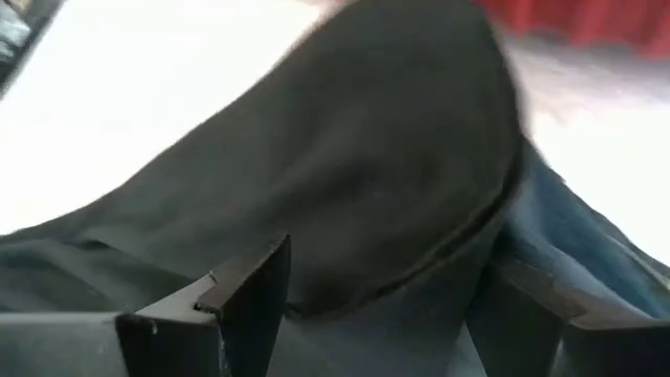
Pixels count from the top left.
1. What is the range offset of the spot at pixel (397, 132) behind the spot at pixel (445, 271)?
5.6 cm.
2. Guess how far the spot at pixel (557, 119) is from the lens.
18.7 cm.
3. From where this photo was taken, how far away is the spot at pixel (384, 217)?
15.6 cm.
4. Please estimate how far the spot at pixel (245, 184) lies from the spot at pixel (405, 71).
10.5 cm.
